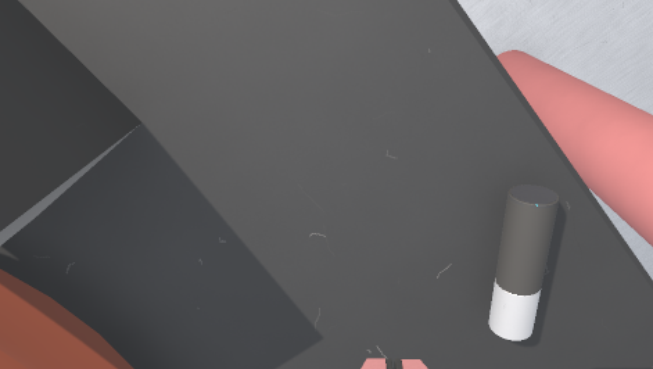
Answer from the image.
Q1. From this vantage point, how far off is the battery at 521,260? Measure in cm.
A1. ~13.8cm

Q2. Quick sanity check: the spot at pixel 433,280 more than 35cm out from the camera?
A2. no

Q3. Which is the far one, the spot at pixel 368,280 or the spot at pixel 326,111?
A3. the spot at pixel 368,280

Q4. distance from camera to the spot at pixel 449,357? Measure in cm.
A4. ~17.2cm

